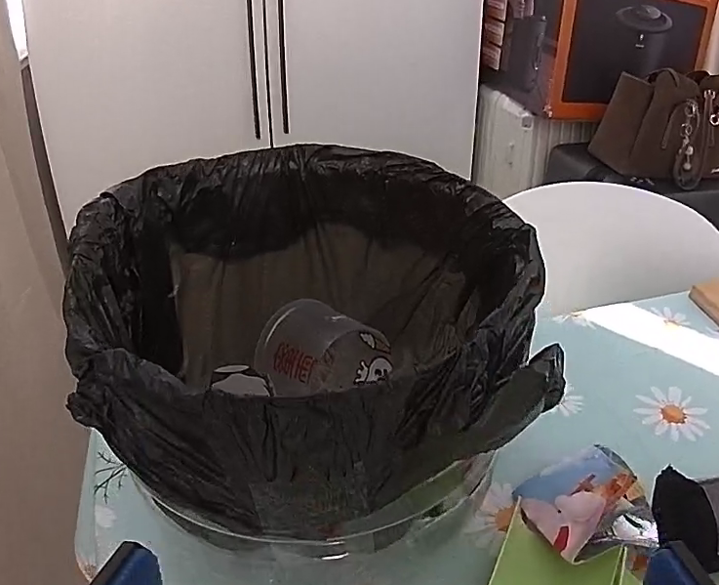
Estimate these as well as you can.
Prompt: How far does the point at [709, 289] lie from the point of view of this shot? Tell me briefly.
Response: Depth: 565 mm.

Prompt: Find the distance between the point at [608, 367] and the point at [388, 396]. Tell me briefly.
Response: The distance is about 346 mm.

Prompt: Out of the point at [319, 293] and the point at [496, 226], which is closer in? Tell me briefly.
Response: Should be the point at [496, 226].

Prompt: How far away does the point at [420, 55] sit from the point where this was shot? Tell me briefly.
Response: Roughly 1301 mm from the viewpoint.

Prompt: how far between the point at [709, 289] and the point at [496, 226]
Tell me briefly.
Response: About 383 mm, straight-line.

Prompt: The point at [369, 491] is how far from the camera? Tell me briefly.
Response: It's 237 mm away.

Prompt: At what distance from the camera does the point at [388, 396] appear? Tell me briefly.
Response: About 212 mm.

